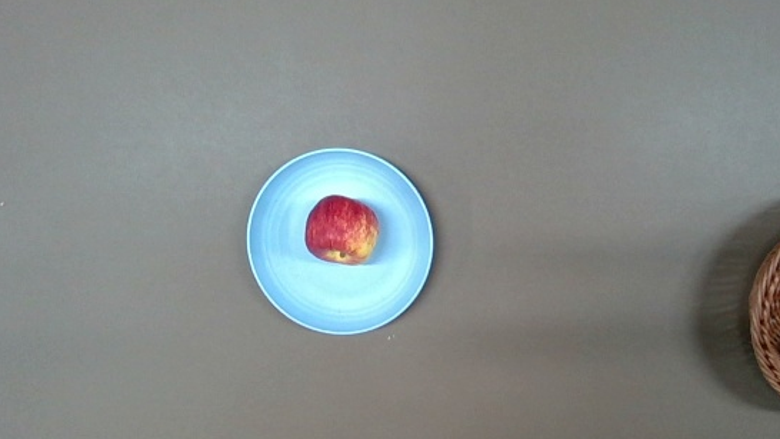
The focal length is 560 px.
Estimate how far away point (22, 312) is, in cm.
63.0
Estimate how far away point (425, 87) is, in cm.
58.3
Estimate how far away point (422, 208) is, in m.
0.586
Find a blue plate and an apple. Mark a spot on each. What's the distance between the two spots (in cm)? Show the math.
Blue plate: at (325, 296), depth ≈ 61.4 cm
Apple: at (340, 226), depth ≈ 52.8 cm
Offset in the image plane ≈ 7.4 cm
Depth offset = 61.4 - 52.8 = 8.6 cm
Total distance = sqrt(offset in the image plane^2 + depth offset^2) = sqrt(7.4^2 + 8.6^2) = 11.3 cm
